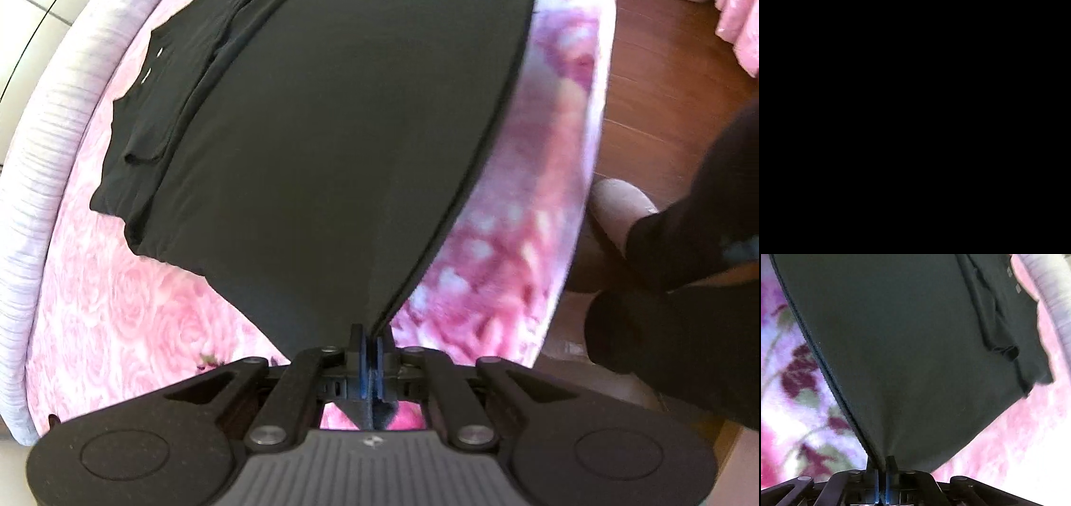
Query: Camera-wise, pixel (1016, 408) or the bed cover at (774, 378), which is closer?
Result: bed cover at (774, 378)
Query: So how far is pixel (967, 416) from the bed cover at (774, 378) (cm)? Number only.
Result: 18.9
Query: Which lies at the greater depth: pixel (912, 389) or pixel (875, 446)?
Result: pixel (912, 389)
Query: How far apart, point to point, are pixel (875, 446) and pixel (1001, 348) (cm)? Number only.
Result: 23.5
Query: Which object, pixel (967, 416) or pixel (1001, 348), has more distance to the camera?
Result: pixel (1001, 348)
Query: Please verify whether the lens is less than 20 cm from pixel (969, 359). (yes/no)
Result: no
Query: For this image, is pixel (933, 433) less than 26 cm away from the camera? (yes/no)
Result: yes
Query: What is the direct line distance between pixel (969, 359) and pixel (1016, 408) (cm)? Number only.
Result: 14.5
